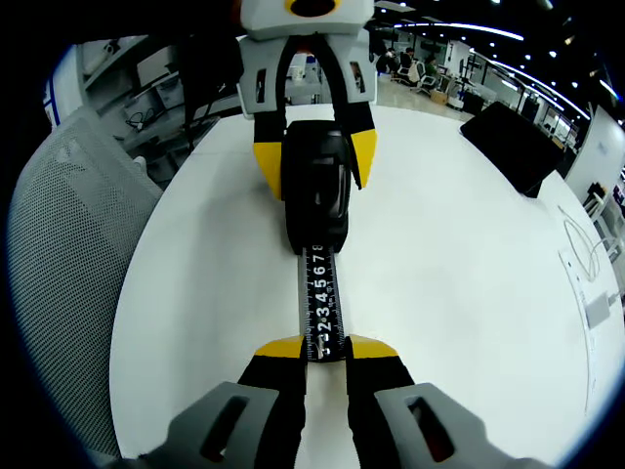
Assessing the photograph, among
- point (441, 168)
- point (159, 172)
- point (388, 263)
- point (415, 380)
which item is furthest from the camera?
point (159, 172)

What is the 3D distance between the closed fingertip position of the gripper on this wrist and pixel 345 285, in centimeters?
3.9

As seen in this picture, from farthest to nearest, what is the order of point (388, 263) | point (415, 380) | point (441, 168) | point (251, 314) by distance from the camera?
point (441, 168)
point (388, 263)
point (251, 314)
point (415, 380)

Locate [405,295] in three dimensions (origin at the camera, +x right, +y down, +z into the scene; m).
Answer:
(0.063, 0.041, 0.141)

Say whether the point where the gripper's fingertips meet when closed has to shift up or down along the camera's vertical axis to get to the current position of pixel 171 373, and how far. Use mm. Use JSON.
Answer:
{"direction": "down", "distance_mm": 38}

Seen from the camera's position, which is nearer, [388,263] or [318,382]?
[318,382]

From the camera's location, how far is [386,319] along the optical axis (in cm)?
13.2

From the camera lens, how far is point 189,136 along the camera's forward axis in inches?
39.43

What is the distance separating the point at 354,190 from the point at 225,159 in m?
0.192

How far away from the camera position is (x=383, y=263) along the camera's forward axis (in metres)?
0.158

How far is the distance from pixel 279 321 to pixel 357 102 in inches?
6.42

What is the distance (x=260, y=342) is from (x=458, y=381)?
14.4cm

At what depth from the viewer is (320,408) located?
0.096 metres

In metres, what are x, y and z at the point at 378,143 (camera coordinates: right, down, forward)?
(0.088, -0.146, 0.281)

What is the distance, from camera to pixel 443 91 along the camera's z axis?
3093 millimetres

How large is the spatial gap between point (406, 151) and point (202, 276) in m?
0.301

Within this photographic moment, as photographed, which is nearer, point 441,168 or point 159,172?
point 441,168

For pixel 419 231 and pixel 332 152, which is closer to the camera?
pixel 332 152

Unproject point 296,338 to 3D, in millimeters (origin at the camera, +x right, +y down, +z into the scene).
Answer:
(-13, 51, 99)

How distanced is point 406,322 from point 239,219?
0.170 m

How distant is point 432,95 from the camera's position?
3.113 metres

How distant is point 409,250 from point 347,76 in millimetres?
146

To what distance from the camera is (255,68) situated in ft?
0.331

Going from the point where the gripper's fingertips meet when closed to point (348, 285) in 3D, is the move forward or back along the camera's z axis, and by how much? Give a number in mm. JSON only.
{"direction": "forward", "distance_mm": 22}

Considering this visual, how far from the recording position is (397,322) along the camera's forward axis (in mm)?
129

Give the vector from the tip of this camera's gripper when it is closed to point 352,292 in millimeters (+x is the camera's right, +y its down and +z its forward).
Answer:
(19, -24, 19)

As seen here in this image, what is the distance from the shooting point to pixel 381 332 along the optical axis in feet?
0.413
